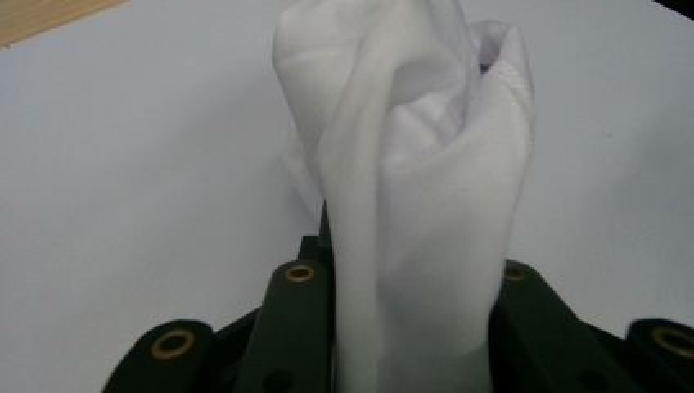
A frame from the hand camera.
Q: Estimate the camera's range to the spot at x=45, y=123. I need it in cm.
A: The spot at x=45, y=123 has a depth from the camera of 18.3 centimeters.
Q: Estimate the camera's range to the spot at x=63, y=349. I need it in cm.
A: The spot at x=63, y=349 has a depth from the camera of 13.4 centimeters.
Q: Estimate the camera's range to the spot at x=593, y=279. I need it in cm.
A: The spot at x=593, y=279 has a depth from the camera of 16.6 centimeters.
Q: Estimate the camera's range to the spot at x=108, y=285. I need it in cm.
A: The spot at x=108, y=285 has a depth from the camera of 14.6 centimeters.
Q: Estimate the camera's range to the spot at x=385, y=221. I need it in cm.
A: The spot at x=385, y=221 has a depth from the camera of 7.2 centimeters.
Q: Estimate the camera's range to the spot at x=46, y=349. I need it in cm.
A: The spot at x=46, y=349 has a depth from the camera of 13.3 centimeters.
